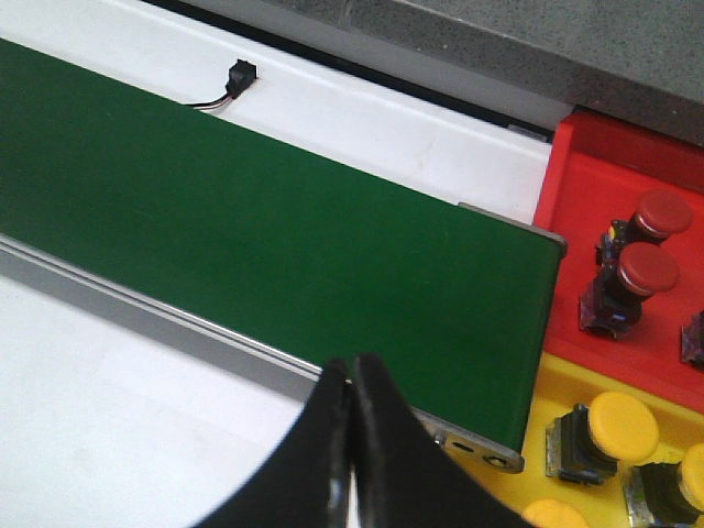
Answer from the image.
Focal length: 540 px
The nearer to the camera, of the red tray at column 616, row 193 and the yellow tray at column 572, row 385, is the yellow tray.
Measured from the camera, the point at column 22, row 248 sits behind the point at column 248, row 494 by 268mm.
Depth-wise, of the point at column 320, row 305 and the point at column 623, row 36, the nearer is the point at column 320, row 305.
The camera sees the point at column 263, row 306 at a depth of 327mm.
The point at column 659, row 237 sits 385mm from the camera.
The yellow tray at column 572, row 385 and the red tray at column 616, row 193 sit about 209mm from each other.
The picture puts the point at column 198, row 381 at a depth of 368mm.
